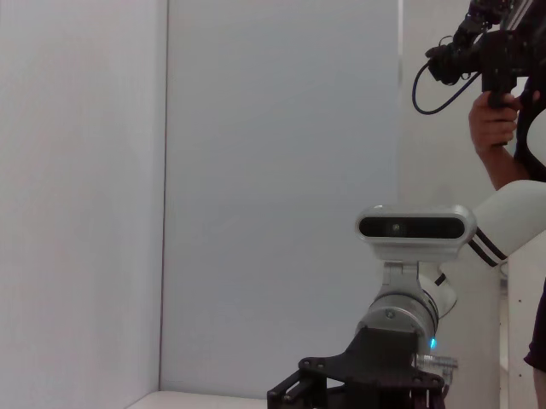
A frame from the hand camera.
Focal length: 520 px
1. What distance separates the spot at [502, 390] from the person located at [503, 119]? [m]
Roughly 1.074 m
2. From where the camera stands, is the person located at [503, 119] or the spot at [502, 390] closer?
The person located at [503, 119]
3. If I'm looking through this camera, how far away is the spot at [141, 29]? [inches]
Roughly 31.1 in
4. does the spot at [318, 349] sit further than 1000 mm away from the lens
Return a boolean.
False
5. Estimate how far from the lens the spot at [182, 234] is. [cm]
Roughly 86.6 cm
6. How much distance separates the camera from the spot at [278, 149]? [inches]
Roughly 32.6 in
